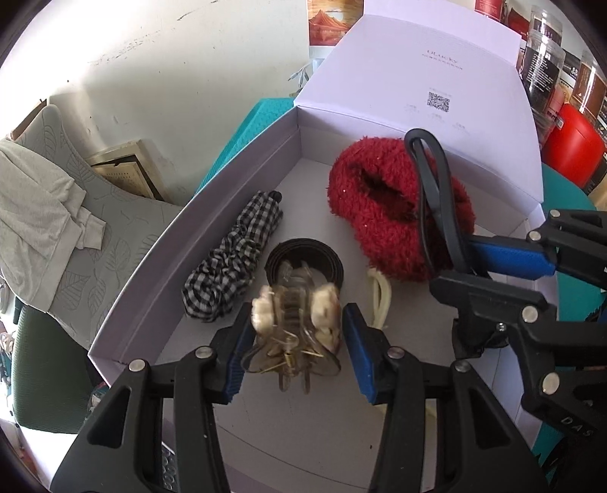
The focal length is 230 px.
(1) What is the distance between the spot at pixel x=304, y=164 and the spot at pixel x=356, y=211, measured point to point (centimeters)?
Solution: They're about 10 cm apart.
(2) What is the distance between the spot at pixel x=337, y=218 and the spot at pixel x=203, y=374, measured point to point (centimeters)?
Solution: They're about 14 cm apart.
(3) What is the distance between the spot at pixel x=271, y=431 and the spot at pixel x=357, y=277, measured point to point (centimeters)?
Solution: They're about 11 cm apart.
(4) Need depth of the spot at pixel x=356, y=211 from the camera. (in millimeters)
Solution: The spot at pixel x=356, y=211 sits about 126 mm away.
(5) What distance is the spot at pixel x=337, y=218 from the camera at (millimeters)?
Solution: It's 175 mm away.
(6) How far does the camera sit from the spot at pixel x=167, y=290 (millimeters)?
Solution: The depth is 118 mm.
